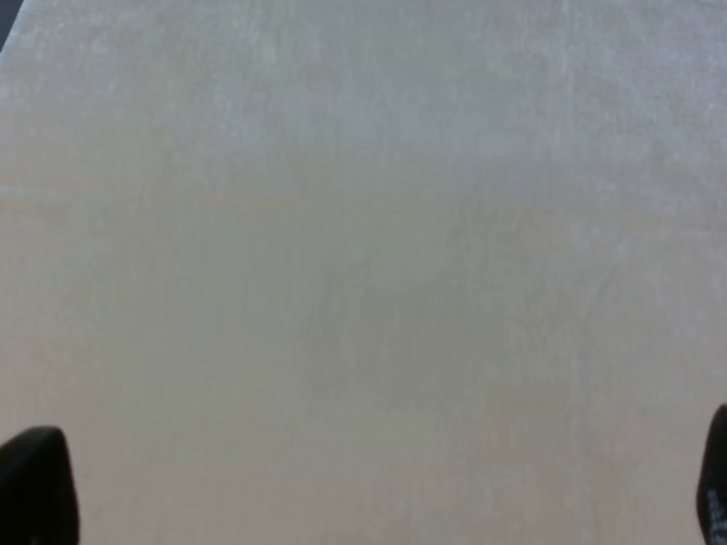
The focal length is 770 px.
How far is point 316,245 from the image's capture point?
414 millimetres

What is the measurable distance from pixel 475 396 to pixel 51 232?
239 mm

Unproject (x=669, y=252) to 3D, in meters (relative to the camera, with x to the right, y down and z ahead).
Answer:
(0.162, -0.010, 0.412)

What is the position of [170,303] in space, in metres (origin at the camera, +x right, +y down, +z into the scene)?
(-0.099, 0.016, 0.392)

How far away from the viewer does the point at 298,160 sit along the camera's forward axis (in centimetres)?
44.4

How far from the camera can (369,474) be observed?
342mm

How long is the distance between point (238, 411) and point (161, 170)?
0.156 metres

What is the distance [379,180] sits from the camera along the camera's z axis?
0.436 m

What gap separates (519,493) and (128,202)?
256 mm

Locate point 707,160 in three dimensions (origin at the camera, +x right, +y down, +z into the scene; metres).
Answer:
(0.197, -0.064, 0.447)

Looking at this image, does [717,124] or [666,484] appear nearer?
[666,484]

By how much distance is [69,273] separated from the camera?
40.0 cm

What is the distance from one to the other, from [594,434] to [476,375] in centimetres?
5.9

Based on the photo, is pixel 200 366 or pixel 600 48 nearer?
pixel 200 366

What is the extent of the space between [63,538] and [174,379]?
0.829ft

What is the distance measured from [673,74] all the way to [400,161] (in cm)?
18.7

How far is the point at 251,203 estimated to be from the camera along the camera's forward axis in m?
0.426

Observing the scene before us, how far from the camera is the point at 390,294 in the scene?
39.7 cm

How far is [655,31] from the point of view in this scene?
0.512 meters

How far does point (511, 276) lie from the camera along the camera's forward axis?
403 millimetres
